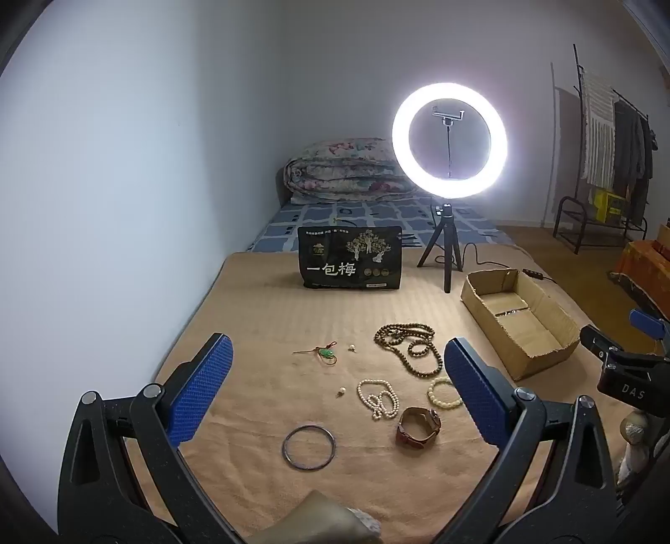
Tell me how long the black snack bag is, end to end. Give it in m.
0.235 m

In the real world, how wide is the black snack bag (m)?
0.141 m

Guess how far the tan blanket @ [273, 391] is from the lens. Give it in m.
0.361 m

